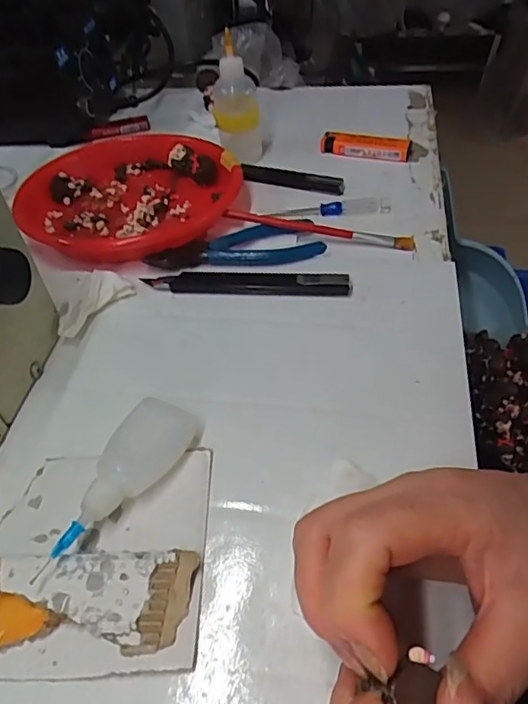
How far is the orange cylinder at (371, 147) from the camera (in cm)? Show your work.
Edges: (320, 143), (409, 151)
True size across the line of sight ≈ 8.1 cm
Apparent size = √((409 − 320)² + (151 − 143)²) = 89 px
Focal length ≈ 550 px
Distance = focal length × true size ÷ apparent size = 550 × 8.1 ÷ 89 = 50.1 cm
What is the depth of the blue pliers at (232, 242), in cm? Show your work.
Edges: (148, 257), (326, 249)
True size across the line of sight ≈ 13.2 cm
Apparent size = √((326 − 148)² + (257 − 249)²) = 178 px
Distance = focal length × true size ÷ apparent size = 550 × 13.2 ÷ 178 = 40.8 cm
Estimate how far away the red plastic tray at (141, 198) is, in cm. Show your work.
Edges: (11, 213), (243, 184)
True size across the line of sight ≈ 19.2 cm
Apparent size = √((243 − 11)² + (213 − 184)²) = 234 px
Distance = focal length × true size ÷ apparent size = 550 × 19.2 ÷ 234 = 45.1 cm
